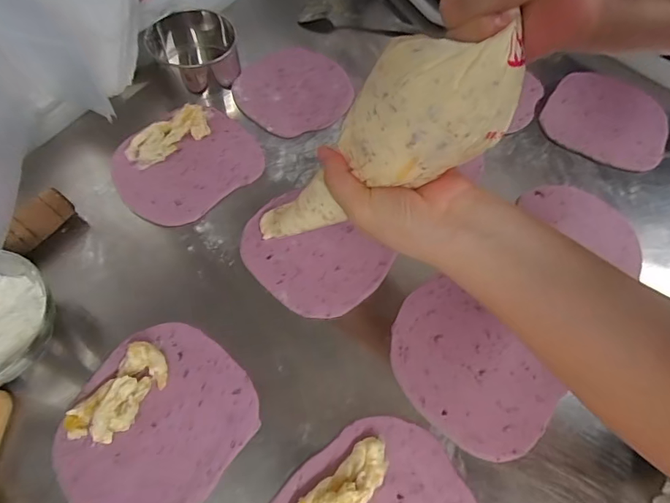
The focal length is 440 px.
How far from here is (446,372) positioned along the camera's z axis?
0.369 meters

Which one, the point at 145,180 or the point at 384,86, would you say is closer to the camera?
the point at 384,86

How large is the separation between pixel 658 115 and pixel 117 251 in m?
0.614

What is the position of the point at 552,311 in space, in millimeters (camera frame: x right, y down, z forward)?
(120, 33, 247)

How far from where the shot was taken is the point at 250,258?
41.1cm

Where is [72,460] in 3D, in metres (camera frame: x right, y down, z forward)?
(-0.187, 0.149, 0.317)

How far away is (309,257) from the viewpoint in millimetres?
412

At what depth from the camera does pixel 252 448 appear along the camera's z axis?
0.332m

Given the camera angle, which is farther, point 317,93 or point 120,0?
point 317,93

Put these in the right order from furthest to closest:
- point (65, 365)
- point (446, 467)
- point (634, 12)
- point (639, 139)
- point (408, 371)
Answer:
point (639, 139) → point (65, 365) → point (408, 371) → point (446, 467) → point (634, 12)

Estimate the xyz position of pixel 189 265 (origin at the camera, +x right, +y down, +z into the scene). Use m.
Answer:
(-0.133, 0.012, 0.406)

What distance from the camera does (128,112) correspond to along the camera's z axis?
0.515 m

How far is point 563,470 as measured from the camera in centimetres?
34.2

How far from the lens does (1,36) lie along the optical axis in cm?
36.2

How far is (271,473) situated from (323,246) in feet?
0.636

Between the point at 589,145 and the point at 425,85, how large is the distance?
0.368 meters

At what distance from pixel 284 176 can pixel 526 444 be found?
326 millimetres

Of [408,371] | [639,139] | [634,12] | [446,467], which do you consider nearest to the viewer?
[634,12]

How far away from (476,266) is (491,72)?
0.109 meters

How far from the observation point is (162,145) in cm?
45.6

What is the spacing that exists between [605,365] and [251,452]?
0.243m

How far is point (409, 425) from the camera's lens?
347 millimetres

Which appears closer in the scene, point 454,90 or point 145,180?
point 454,90
